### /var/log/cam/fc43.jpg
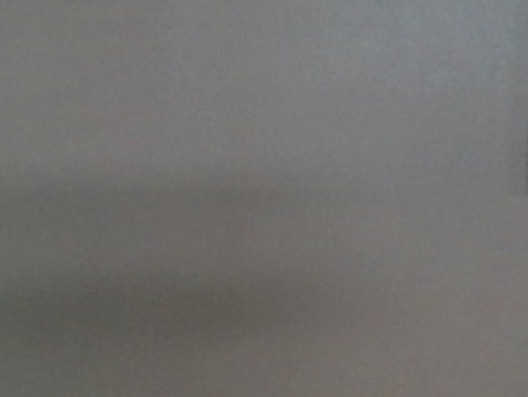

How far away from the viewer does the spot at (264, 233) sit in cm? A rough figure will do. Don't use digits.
Fifty-nine centimetres
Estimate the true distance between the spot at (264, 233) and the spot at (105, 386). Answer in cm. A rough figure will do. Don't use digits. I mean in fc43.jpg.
Eighteen centimetres
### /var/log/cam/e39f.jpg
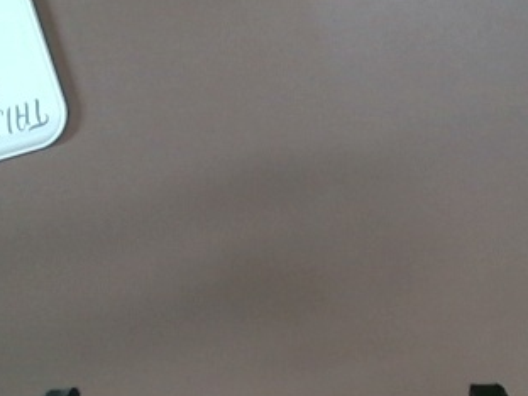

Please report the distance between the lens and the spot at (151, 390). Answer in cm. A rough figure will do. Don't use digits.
Sixty-four centimetres
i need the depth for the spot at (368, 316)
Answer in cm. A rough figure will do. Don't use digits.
Fifty-nine centimetres
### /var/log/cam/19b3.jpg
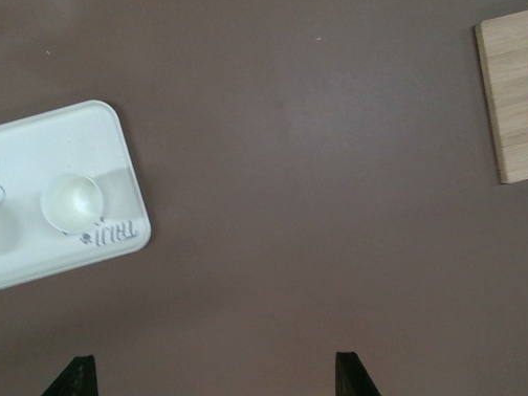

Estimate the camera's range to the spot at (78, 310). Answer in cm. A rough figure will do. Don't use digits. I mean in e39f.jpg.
Sixty-three centimetres
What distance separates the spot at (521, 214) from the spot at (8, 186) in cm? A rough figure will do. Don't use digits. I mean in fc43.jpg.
Forty-one centimetres
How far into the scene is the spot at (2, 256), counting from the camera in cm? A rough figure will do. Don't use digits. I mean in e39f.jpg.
Sixty-three centimetres
